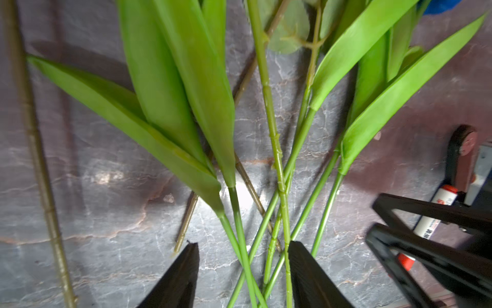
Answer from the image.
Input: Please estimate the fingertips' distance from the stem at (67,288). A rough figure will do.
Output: 10 cm.
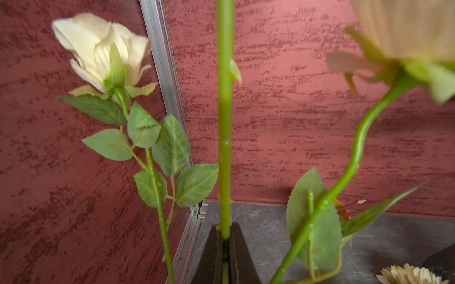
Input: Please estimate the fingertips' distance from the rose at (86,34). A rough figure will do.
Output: 19 cm.
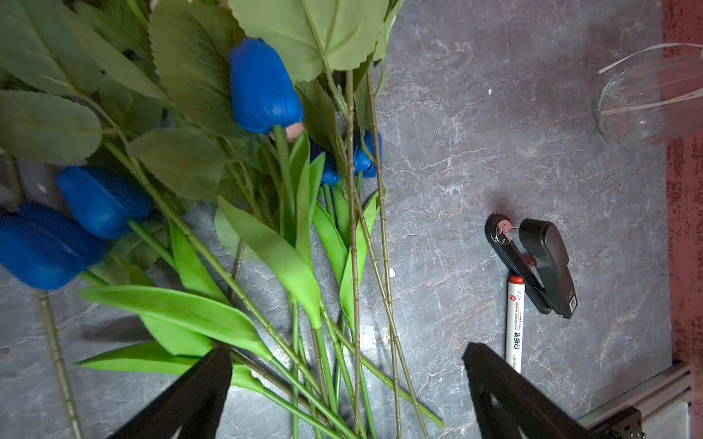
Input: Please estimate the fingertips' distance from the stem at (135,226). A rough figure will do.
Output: 15 cm.
